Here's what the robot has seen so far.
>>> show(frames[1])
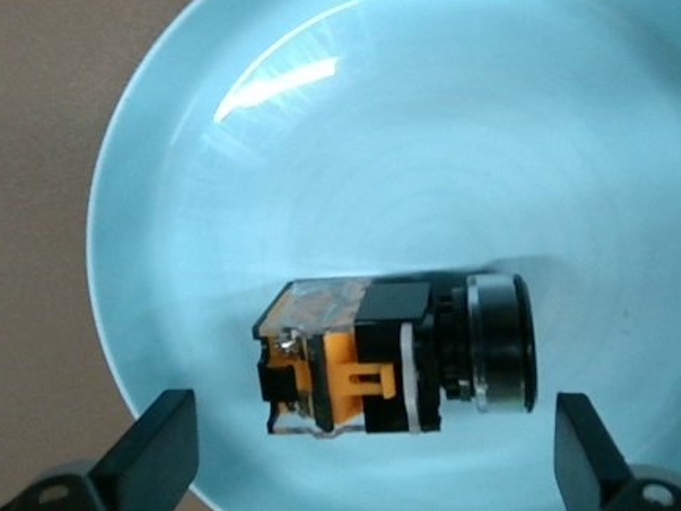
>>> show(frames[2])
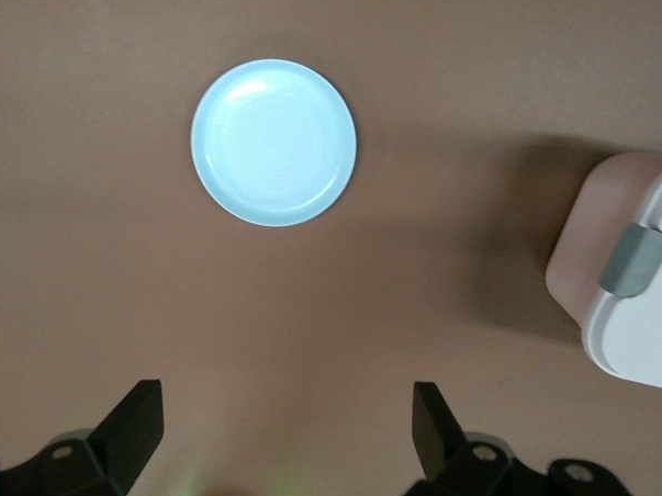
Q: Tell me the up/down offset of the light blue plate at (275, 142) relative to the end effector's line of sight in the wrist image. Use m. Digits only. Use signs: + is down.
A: -0.152
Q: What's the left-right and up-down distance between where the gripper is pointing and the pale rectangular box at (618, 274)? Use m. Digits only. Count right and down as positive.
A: (0.285, -0.016)
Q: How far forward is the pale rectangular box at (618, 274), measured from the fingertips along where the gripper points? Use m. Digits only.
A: 0.219
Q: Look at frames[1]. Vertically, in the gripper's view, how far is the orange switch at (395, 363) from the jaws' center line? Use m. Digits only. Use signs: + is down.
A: -0.025
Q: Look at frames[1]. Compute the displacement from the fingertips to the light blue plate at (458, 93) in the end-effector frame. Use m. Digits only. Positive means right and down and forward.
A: (0.022, -0.089, 0.004)
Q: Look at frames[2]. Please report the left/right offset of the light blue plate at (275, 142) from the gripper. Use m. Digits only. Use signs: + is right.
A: -0.036
